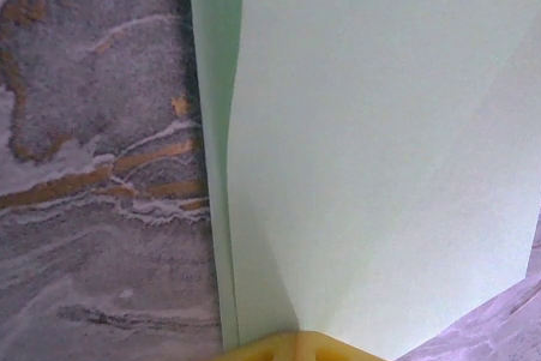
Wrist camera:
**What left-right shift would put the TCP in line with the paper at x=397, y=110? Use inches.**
right by 0.8

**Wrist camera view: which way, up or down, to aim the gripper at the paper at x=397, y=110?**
up

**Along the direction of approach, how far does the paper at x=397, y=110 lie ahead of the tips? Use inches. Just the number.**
0.6

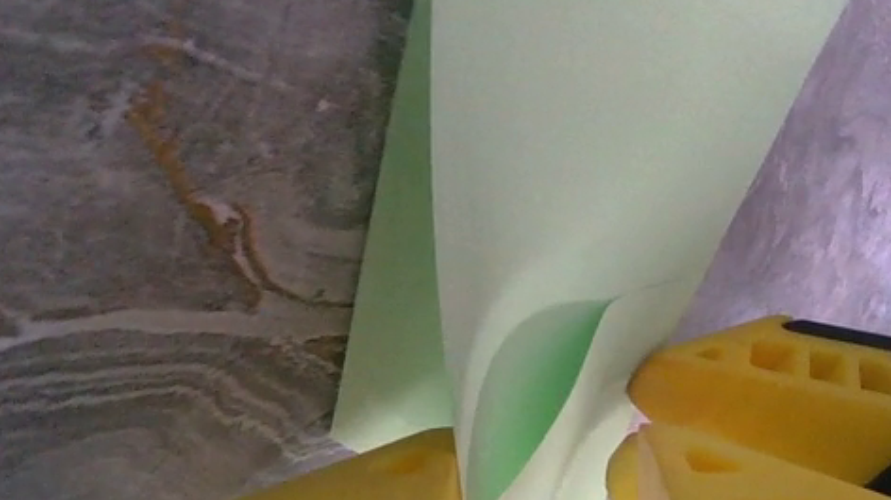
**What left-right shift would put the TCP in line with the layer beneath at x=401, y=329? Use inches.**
left by 0.7

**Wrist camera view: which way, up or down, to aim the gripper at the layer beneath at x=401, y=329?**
up

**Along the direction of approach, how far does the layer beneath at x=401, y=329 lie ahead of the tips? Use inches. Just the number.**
0.3

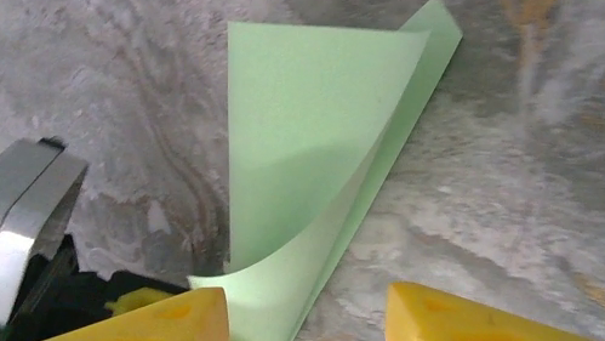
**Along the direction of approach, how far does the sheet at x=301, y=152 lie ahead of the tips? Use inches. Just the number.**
3.0

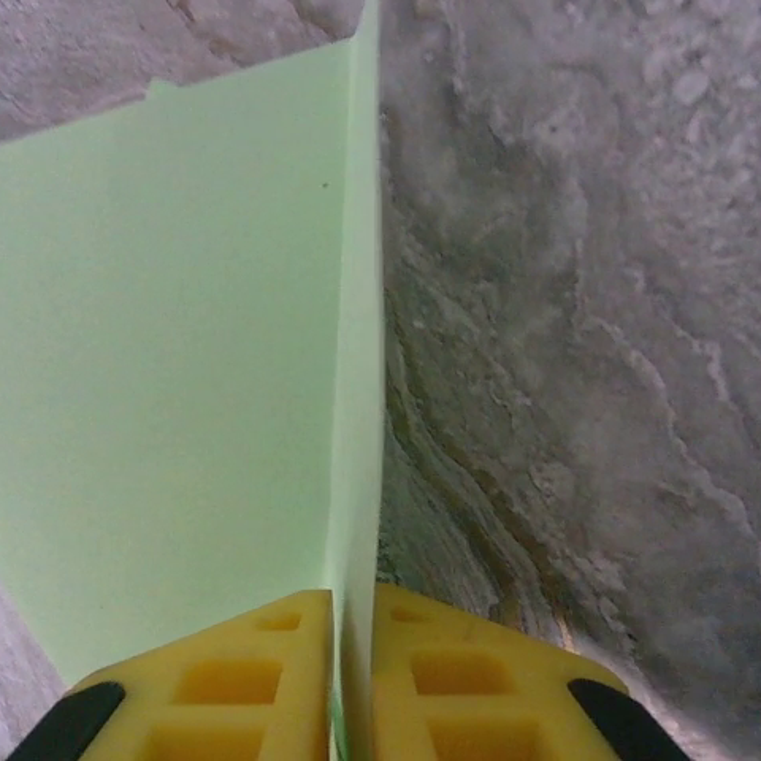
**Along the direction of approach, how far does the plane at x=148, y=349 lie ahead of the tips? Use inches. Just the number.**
2.9

